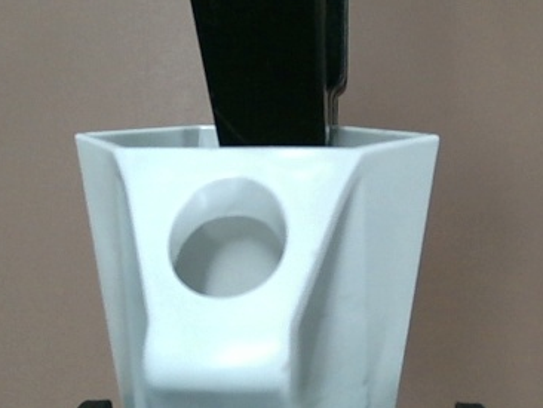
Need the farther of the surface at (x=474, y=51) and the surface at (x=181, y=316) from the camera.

surface at (x=474, y=51)

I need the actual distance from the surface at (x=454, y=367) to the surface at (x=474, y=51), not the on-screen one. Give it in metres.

0.343

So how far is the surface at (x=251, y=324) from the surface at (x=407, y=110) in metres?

0.529

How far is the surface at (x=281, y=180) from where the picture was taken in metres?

0.127

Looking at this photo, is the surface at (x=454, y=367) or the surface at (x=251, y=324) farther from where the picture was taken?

surface at (x=454, y=367)

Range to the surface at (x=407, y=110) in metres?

0.606

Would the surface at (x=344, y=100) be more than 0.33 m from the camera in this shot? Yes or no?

yes

